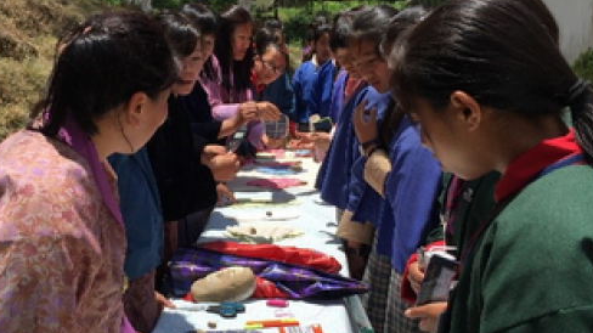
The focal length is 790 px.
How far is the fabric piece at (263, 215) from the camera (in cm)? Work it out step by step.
Edges: (235, 215), (299, 216)
Physical size across the view ≈ 29.4 cm
Apparent size = √((299 - 235)² + (216 - 215)²) = 64 px
Distance = focal length · physical size / apparent size = 790 · 29.4 / 64 = 362.9 cm
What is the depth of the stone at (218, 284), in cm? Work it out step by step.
Edges: (190, 287), (255, 283)
Physical size across the view ≈ 20.4 cm
Apparent size = √((255 - 190)² + (287 - 283)²) = 65 px
Distance = focal length · physical size / apparent size = 790 · 20.4 / 65 = 247.9 cm
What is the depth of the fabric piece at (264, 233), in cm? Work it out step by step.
Edges: (226, 231), (301, 231)
Physical size across the view ≈ 31.6 cm
Apparent size = 301 - 226 = 75 px
Distance = focal length · physical size / apparent size = 790 · 31.6 / 75 = 332.9 cm
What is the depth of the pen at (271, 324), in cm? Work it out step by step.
Edges: (244, 325), (299, 322)
Physical size across the view ≈ 16.2 cm
Apparent size = √((299 - 244)² + (325 - 322)²) = 55 px
Distance = focal length · physical size / apparent size = 790 · 16.2 / 55 = 232.7 cm
